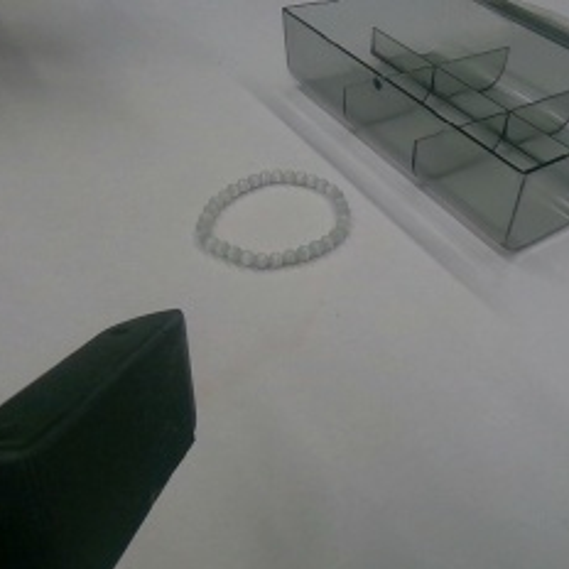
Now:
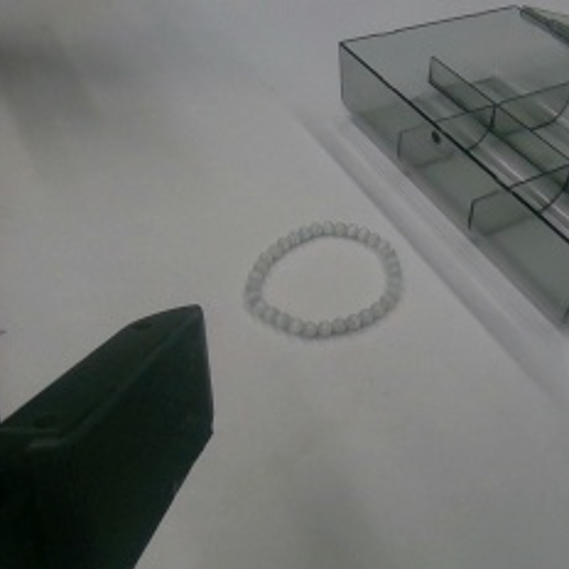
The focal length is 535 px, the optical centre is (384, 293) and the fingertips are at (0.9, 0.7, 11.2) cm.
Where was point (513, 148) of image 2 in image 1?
[456, 107]
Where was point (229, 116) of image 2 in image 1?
[177, 85]
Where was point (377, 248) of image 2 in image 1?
[325, 192]
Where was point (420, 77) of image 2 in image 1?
[363, 47]
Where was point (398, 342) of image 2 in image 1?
[348, 269]
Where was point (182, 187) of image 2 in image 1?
[131, 145]
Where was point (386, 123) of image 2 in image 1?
[331, 86]
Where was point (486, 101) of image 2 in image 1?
[427, 63]
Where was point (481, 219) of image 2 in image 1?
[426, 163]
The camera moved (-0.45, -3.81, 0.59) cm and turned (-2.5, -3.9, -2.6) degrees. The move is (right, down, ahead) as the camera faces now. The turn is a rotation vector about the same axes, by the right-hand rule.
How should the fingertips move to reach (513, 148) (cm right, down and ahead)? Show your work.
In image 1: (456, 107)
Lens distortion: small
Without the rotation = (456, 107) rotated by (2.5, 3.9, 2.6) degrees = (504, 82)
Parallax in y = 82 − 148 = -66 px
Pixels from centre = 82 − 293 = -211 px
Depth = (focal length × move down − pixels from centre × move ahead) ÷ parallax = (535 × (-3.81) − (-211) × 0.59) ÷ (-66) = (-2038.35 − (-124.49)) ÷ (-66) = -1913.86 ÷ (-66) = 29.0 cm
Right of the camera = (x − centre x) × depth ÷ focal length = (513 − 384) × 29.0 ÷ 535 = 7.0 cm
Down from the camera = (y − centre y) × depth ÷ focal length = (148 − 293) × 29.0 ÷ 535 = -7.9 cm
From the fingertips = (right, down, depth) − fingertips = (7.0, -7.9, 29.0) − (0.9, 0.7, 11.2) = (6.1, -8.6, 17.8) cm
Between the fingers? no
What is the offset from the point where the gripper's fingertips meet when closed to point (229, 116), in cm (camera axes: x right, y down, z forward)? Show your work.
In image 1: (177, 85)
Lens distortion: small
Without the rotation = (177, 85) rotated by (2.5, 3.9, 2.6) degrees = (225, 54)
Parallax in y = 54 − 116 = -62 px
Pixels from centre = 54 − 293 = -239 px
Depth = (focal length × move down − pixels from centre × move ahead) ÷ parallax = (535 × (-3.81) − (-239) × 0.59) ÷ (-62) = (-2038.35 − (-141.01)) ÷ (-62) = -1897.34 ÷ (-62) = 30.6 cm
Right of the camera = (x − centre x) × depth ÷ focal length = (229 − 384) × 30.6 ÷ 535 = -8.9 cm
Down from the camera = (y − centre y) × depth ÷ focal length = (116 − 293) × 30.6 ÷ 535 = -10.1 cm
From the fingertips = (right, down, depth) − fingertips = (-8.9, -10.1, 30.6) − (0.9, 0.7, 11.2) = (-9.8, -10.8, 19.4) cm
Between the fingers? no
